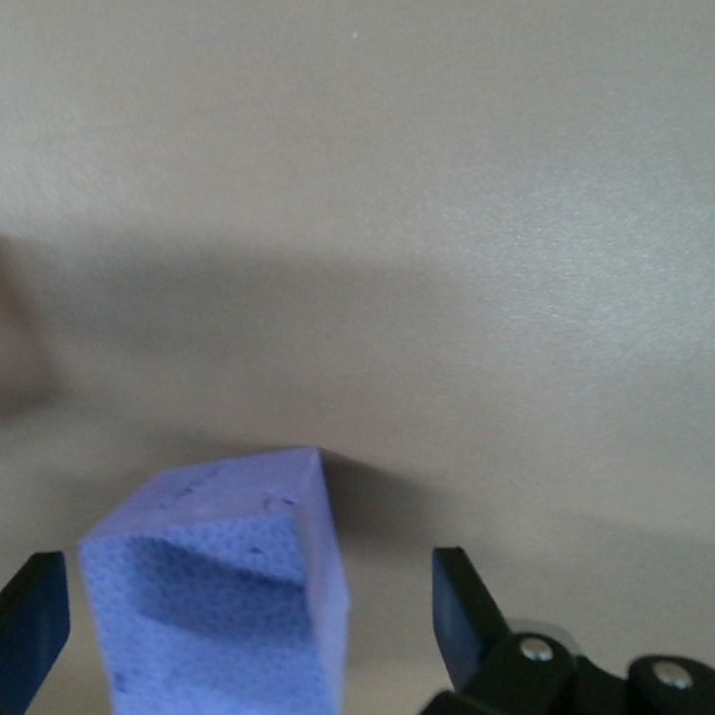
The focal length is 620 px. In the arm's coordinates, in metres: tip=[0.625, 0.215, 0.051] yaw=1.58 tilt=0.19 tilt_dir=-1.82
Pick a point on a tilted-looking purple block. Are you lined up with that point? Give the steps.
Tilted-looking purple block: pixel (217, 587)
Going straight down, the gripper lands at: (252, 558)
Gap right in the picture ≈ -0.007 m
Gap up in the picture ≈ -0.006 m
Picture right, in the arm's axes = (cos(yaw), sin(yaw)) = (cos(1.58), sin(1.58)) = (-0.009, 1.000)
Picture up, in the arm's axes = (-sin(yaw), cos(yaw)) = (-1.000, -0.009)
Move = gap right * picture right + gap up * picture up = -0.007 * (-0.009, 1.000) + (-0.006) * (-1.000, -0.009) = (0.006, -0.007) m
Goal = tip + move = (0.625, 0.215) + (0.006, -0.007) = (0.631, 0.208) m
Distance to move = sqrt(0.006^2 + (-0.007)^2) = 0.009 m
Lined up (within 0.02 m)? 0.009 < 0.02, so yes
